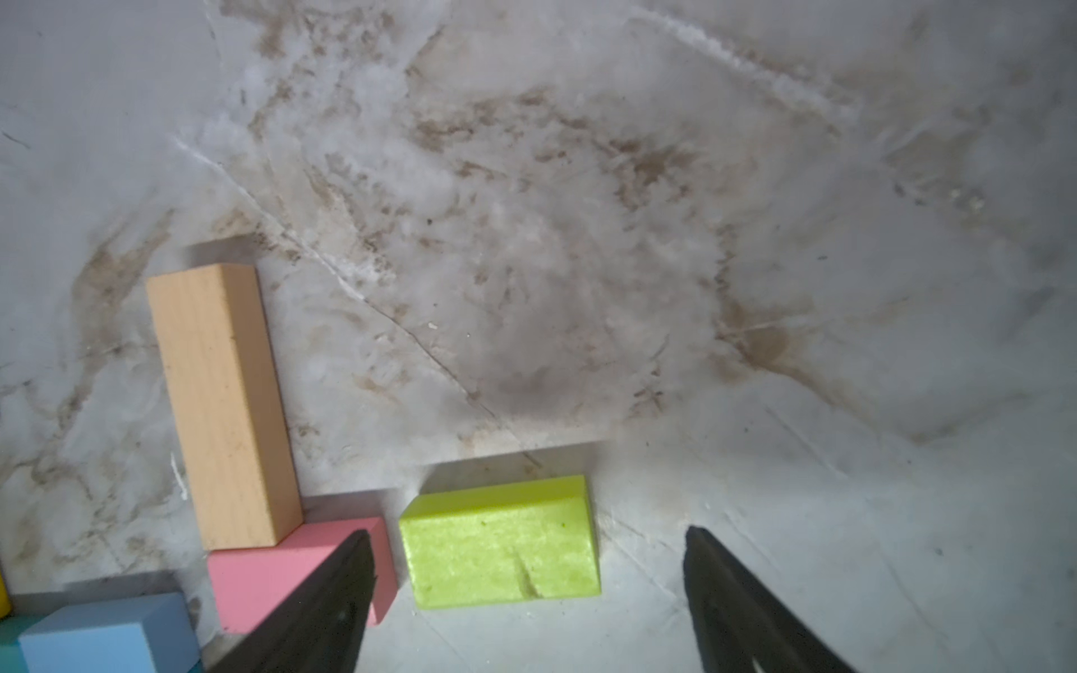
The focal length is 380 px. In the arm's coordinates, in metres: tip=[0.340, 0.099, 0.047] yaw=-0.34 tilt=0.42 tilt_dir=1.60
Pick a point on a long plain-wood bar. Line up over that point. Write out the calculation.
Long plain-wood bar: at (220, 401)
Spot straight below the gripper: (542, 512)
Gap right in the picture ≈ -0.106 m
Gap up in the picture ≈ 0.027 m
Picture right, in the arm's axes = (cos(yaw), sin(yaw)) = (cos(-0.34), sin(-0.34)) = (0.943, -0.333)
Picture up, in the arm's axes = (-sin(yaw), cos(yaw)) = (0.333, 0.943)
Move = gap right × picture right + gap up × picture up = -0.106 × (0.943, -0.333) + 0.027 × (0.333, 0.943) = (-0.091, 0.061) m
New position = tip + move = (0.340, 0.099) + (-0.091, 0.061) = (0.249, 0.160) m
Length of the move = √((-0.091)² + 0.061²) = 0.110 m
Lined up already (within 0.02 m)? 0.110 ≥ 0.02, so no
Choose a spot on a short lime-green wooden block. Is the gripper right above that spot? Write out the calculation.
Short lime-green wooden block: at (502, 545)
Spot straight below the gripper: (542, 512)
Gap right in the picture ≈ -0.012 m
Gap up in the picture ≈ -0.011 m
Picture right, in the arm's axes = (cos(yaw), sin(yaw)) = (cos(-0.34), sin(-0.34)) = (0.943, -0.333)
Picture up, in the arm's axes = (-sin(yaw), cos(yaw)) = (0.333, 0.943)
Move = gap right × picture right + gap up × picture up = -0.012 × (0.943, -0.333) + (-0.011) × (0.333, 0.943) = (-0.015, -0.006) m
New position = tip + move = (0.340, 0.099) + (-0.015, -0.006) = (0.325, 0.093) m
Length of the move = √((-0.015)² + (-0.006)²) = 0.016 m
Lined up (within 0.02 m)? 0.016 < 0.02, so yes
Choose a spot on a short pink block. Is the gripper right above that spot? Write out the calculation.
Short pink block: at (280, 575)
Spot straight below the gripper: (542, 512)
Gap right in the picture ≈ -0.089 m
Gap up in the picture ≈ -0.027 m
Picture right, in the arm's axes = (cos(yaw), sin(yaw)) = (cos(-0.34), sin(-0.34)) = (0.943, -0.333)
Picture up, in the arm's axes = (-sin(yaw), cos(yaw)) = (0.333, 0.943)
Move = gap right × picture right + gap up × picture up = -0.089 × (0.943, -0.333) + (-0.027) × (0.333, 0.943) = (-0.093, 0.004) m
New position = tip + move = (0.340, 0.099) + (-0.093, 0.004) = (0.247, 0.103) m
Length of the move = √((-0.093)² + 0.004²) = 0.093 m
Lined up (within 0.02 m)? 0.093 ≥ 0.02, so no
